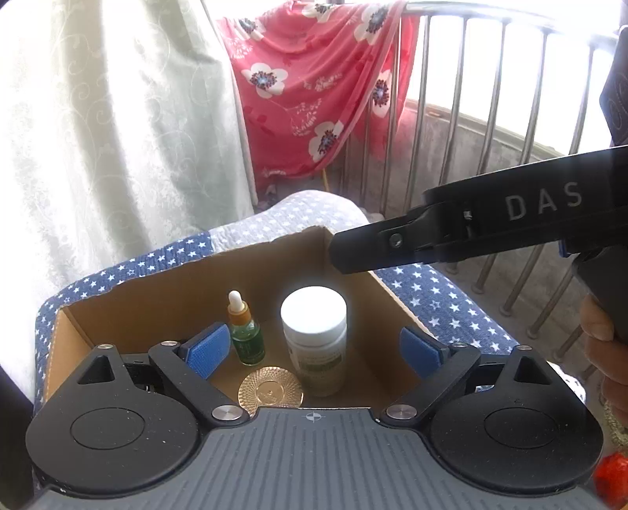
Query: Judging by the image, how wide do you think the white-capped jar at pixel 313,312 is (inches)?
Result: Maybe 1.8 inches.
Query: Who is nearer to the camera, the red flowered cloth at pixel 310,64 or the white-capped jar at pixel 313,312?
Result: The white-capped jar, it seems.
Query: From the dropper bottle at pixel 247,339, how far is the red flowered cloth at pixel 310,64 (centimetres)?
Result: About 122.6 centimetres apart.
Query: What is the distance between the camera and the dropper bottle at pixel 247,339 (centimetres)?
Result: Close to 26.2 centimetres.
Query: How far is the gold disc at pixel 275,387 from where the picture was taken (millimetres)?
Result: Around 230 millimetres.
